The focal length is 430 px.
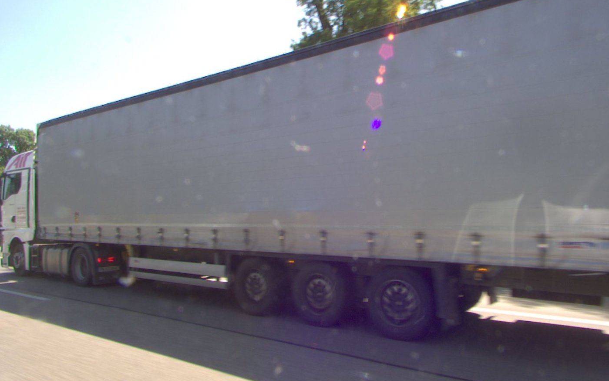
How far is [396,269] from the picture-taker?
5955 mm

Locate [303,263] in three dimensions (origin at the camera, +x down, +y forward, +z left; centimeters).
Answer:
(117, 704, 1)

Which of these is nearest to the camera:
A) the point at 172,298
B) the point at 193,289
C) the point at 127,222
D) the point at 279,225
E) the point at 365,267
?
the point at 365,267

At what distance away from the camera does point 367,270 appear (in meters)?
6.25

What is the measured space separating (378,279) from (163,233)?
4.56 meters

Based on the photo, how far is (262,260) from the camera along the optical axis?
24.4 ft

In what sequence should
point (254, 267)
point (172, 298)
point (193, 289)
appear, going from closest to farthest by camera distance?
point (254, 267) < point (172, 298) < point (193, 289)

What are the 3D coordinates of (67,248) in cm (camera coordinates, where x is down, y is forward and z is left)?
(143, 1128, 594)

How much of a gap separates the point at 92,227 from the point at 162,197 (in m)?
2.68

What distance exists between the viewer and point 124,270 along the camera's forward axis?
1041 centimetres

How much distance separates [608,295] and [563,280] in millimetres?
452

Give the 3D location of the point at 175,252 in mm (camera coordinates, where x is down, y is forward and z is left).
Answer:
(1265, 9279, 2717)

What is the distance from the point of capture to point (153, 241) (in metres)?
8.70

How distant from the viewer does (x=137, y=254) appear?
34.4 feet

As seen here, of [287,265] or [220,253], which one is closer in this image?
[287,265]

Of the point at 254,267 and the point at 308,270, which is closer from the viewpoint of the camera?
the point at 308,270

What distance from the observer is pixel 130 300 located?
8722mm

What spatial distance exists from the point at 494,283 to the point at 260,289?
3.68m

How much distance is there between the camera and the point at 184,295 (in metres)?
9.34

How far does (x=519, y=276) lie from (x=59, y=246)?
1153 cm

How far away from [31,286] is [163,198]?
485 cm

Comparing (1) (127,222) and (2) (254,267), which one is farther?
(1) (127,222)

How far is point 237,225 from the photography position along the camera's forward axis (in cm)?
722
